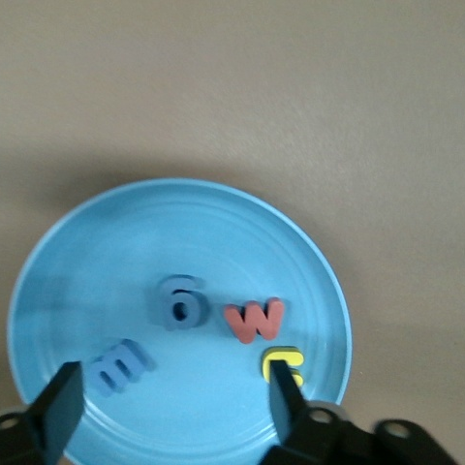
Lining the jaws up with the blue plate at pixel x=87, y=294 requires a translation of 0.058 m to the left and 0.014 m up.
Moving straight along its axis, the tool tip reaches the level of the blue plate at pixel x=87, y=294 after 0.069 m.
